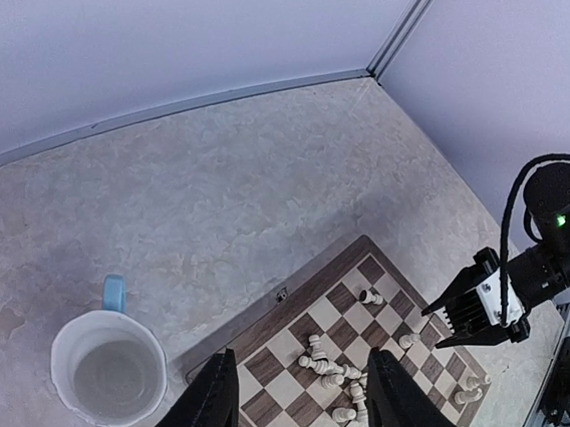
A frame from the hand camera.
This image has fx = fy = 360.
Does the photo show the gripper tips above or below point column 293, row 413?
above
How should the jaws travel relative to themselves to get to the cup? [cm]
left: 17.2 cm, down: 16.6 cm and forward: 11.1 cm
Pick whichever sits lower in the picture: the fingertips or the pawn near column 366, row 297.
the fingertips
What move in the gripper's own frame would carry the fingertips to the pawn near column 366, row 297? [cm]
right: 8.0 cm, down: 19.3 cm and forward: 23.5 cm
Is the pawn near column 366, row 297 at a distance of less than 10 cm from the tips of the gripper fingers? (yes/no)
no
